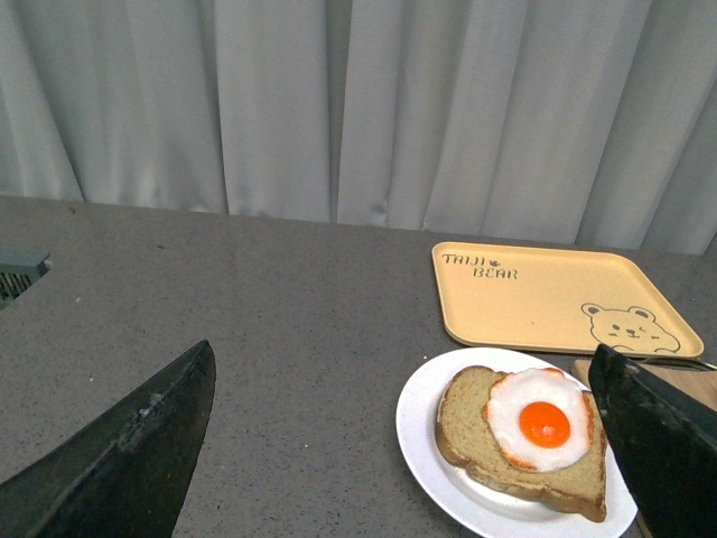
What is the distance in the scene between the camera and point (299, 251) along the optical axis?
2.220 feet

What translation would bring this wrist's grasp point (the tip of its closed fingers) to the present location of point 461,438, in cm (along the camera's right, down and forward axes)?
(7.5, 11.8, 27.0)

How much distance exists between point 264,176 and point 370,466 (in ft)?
1.642

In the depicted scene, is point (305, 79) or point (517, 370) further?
point (305, 79)

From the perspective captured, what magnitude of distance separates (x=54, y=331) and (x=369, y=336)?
0.358 m

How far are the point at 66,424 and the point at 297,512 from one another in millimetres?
228

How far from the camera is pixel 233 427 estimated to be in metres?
0.406

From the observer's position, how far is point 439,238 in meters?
0.740

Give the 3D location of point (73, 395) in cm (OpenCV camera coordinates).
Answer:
(-27.5, 11.5, 42.8)

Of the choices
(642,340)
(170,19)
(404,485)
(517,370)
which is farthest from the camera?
(170,19)

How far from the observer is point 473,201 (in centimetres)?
71.3

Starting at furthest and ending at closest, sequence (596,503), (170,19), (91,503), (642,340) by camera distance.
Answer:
(170,19)
(642,340)
(596,503)
(91,503)

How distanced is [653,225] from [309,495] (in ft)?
2.299

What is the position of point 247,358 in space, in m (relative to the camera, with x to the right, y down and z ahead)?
(-0.120, 0.089, 0.482)

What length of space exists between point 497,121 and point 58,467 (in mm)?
668

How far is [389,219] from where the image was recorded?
753mm

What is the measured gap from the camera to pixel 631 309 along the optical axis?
1.960 feet

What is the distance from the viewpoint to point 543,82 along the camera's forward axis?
0.609 meters

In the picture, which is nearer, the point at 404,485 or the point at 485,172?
the point at 404,485

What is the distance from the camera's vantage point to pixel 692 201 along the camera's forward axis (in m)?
0.706

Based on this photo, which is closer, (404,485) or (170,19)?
(404,485)

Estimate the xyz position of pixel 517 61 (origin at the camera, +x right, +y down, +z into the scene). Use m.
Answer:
(0.214, -0.288, 0.597)

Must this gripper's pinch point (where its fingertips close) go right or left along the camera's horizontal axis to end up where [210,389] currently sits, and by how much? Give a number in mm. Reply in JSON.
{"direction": "left", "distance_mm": 42}

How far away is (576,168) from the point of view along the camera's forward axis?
26.47 inches

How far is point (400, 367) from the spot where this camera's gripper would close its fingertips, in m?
0.393

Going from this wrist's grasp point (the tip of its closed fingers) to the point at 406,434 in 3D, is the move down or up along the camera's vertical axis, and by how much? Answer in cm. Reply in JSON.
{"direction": "down", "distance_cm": 11.7}

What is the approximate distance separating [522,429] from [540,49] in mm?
494
